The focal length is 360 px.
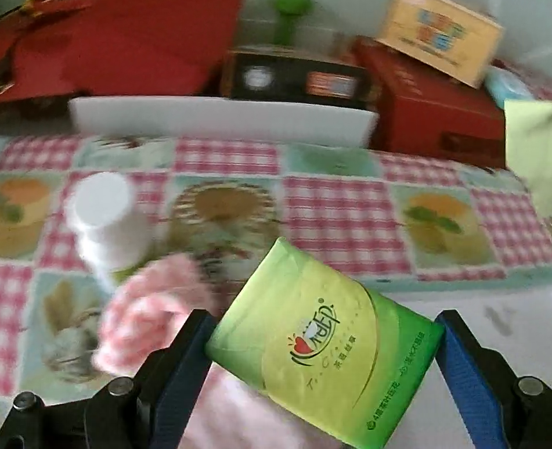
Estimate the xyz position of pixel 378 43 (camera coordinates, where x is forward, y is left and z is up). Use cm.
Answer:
(59.5, -18.6, 34.4)

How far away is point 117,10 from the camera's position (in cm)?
35.7

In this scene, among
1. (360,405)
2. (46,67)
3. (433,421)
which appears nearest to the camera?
(360,405)

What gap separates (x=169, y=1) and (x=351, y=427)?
1.716 ft

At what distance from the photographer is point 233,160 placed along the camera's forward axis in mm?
388

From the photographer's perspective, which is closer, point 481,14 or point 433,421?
point 433,421

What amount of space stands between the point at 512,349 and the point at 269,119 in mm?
380

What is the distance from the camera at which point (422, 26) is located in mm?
505

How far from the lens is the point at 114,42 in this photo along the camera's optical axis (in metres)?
0.348

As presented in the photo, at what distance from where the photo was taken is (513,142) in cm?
14.2

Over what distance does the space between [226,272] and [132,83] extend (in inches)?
10.47

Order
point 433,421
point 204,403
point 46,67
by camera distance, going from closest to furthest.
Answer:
point 204,403
point 433,421
point 46,67

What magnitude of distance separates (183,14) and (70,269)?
0.349m

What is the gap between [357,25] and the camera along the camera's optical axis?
0.617 m

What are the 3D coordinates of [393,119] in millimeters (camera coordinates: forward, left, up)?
(479, -167, 153)

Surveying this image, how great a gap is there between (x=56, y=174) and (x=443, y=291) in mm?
422

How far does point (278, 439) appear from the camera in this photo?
186 mm

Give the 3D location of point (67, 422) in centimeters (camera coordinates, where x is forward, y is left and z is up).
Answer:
(6.8, 5.4, -4.8)

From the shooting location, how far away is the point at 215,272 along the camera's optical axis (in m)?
0.307

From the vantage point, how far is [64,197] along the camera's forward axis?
0.329 meters

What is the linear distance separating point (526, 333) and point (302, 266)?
321mm

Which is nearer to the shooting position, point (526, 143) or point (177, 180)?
point (526, 143)

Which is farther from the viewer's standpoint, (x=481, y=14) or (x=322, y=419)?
(x=481, y=14)
